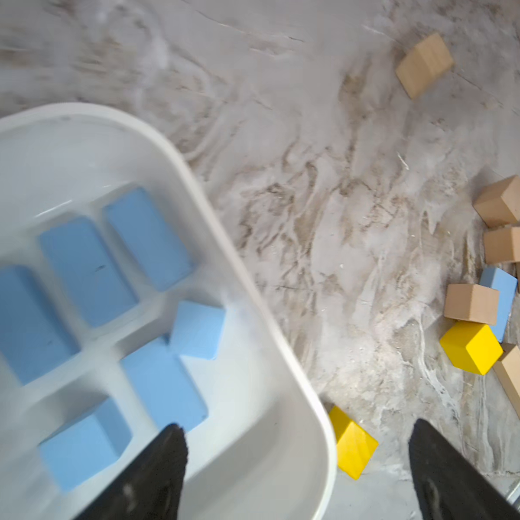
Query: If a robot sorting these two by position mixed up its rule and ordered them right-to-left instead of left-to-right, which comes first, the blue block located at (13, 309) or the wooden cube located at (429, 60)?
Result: the wooden cube
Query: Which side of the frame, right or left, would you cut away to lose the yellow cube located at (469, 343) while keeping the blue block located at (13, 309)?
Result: right
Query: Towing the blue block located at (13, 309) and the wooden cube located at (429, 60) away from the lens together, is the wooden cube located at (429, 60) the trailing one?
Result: no
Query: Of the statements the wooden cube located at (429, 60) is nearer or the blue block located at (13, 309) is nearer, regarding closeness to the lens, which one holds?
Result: the blue block is nearer
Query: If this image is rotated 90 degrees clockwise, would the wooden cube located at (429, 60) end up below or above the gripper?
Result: below
